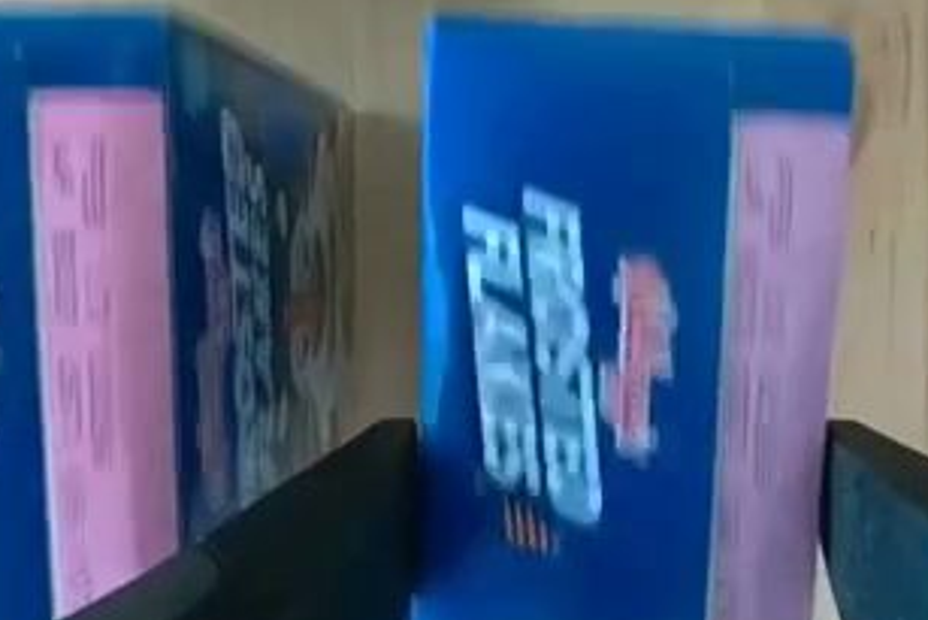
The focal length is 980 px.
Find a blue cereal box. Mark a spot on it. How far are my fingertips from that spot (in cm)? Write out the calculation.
Where the fingertips would meet: at (632, 470), depth: about 11.0 cm
Blue cereal box: at (639, 143), depth: about 9.5 cm
Forward = object depth - fingertip depth = 9.5 - 11.0 = -1.5 cm
Right of the fingertips: about -0.1 cm
Down from the fingertips: about -3.4 cm
Straight-line distance = sqrt(forward^2 + right^2 + down^2) = sqrt((-1.5)^2 + (-0.1)^2 + (-3.4)^2) = 3.7 cm
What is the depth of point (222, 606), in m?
0.063
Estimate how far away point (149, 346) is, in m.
0.096
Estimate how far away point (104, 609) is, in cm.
6.3
